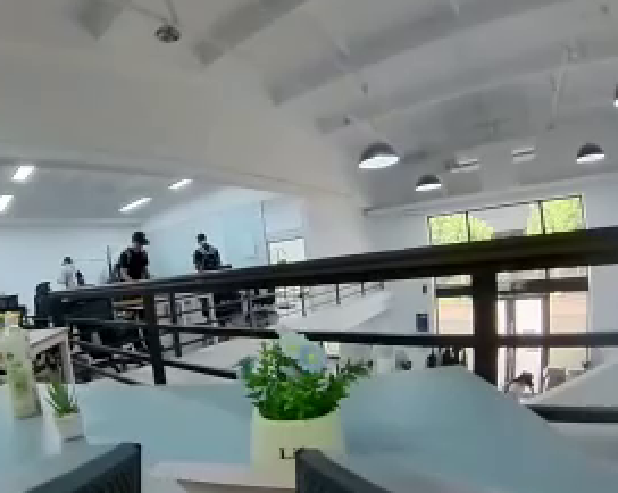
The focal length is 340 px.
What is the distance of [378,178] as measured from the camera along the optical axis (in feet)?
21.44

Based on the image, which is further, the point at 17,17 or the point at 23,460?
the point at 17,17

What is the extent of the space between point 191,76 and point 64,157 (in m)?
1.96

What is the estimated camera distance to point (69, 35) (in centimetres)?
263.0

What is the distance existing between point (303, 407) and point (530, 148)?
20.657 feet

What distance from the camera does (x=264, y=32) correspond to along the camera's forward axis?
3747mm

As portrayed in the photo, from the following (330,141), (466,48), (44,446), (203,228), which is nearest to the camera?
(44,446)

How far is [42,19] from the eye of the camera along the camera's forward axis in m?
2.36

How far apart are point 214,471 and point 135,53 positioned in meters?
4.18

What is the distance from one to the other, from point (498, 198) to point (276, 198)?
3.71 m

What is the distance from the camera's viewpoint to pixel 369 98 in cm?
537.5

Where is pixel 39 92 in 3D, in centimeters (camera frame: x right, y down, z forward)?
(-248.2, -160.9, 257.8)

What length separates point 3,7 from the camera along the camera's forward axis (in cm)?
192.3

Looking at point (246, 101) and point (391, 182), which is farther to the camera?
point (391, 182)

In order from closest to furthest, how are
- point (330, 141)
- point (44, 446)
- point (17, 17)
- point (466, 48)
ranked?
1. point (44, 446)
2. point (17, 17)
3. point (466, 48)
4. point (330, 141)

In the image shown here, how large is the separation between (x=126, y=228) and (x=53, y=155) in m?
2.82

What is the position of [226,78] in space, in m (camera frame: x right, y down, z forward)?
(-1.012, -2.263, 4.330)

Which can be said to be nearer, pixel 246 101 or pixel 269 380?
pixel 269 380

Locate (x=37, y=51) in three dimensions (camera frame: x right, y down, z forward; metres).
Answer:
(-2.437, -1.994, 2.453)

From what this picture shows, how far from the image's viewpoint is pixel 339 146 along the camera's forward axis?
257.17 inches

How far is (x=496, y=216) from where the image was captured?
19.234 ft

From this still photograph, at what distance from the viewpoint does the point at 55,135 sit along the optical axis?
2702mm

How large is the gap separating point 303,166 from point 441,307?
381.9 centimetres
